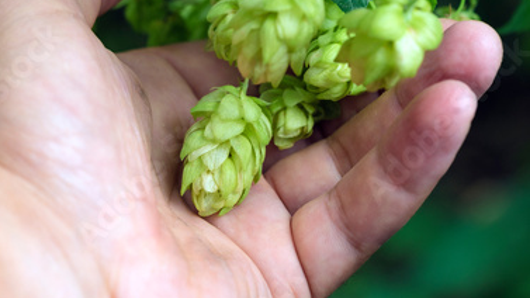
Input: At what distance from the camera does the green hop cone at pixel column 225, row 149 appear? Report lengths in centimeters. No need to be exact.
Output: roughly 27cm
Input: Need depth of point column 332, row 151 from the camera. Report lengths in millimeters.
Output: roughly 310mm
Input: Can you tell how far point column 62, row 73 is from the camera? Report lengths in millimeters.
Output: roughly 269mm
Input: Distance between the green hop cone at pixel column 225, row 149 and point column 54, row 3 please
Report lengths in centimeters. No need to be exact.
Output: roughly 5cm
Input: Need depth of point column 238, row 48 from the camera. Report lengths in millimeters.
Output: roughly 253mm
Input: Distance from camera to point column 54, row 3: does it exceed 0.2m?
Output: yep
